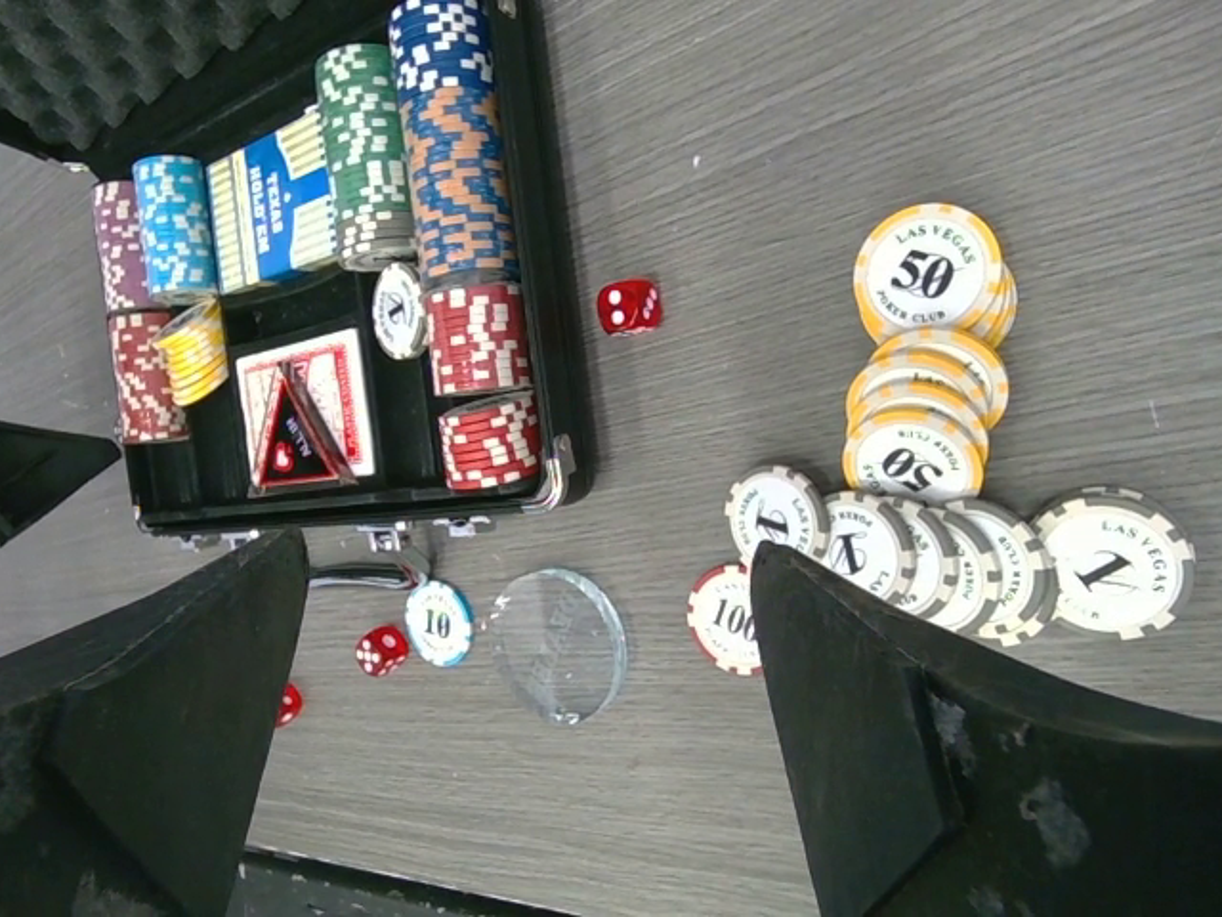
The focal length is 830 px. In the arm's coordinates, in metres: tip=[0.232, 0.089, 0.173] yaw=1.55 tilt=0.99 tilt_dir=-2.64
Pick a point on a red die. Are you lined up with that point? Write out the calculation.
Red die: at (627, 300)
Going straight down, the gripper lands at: (808, 488)
Error right in the picture ≈ -0.064 m
Error up in the picture ≈ 0.064 m
Picture right, in the arm's axes = (cos(yaw), sin(yaw)) = (cos(1.55), sin(1.55)) = (0.021, 1.000)
Picture up, in the arm's axes = (-sin(yaw), cos(yaw)) = (-1.000, 0.021)
Move = error right * picture right + error up * picture up = -0.064 * (0.021, 1.000) + 0.064 * (-1.000, 0.021) = (-0.065, -0.063) m
New position = tip + move = (0.232, 0.089) + (-0.065, -0.063) = (0.167, 0.026) m
Distance to move = sqrt((-0.065)^2 + (-0.063)^2) = 0.091 m
Lined up (within 0.02 m)? 0.091 >= 0.02, so no
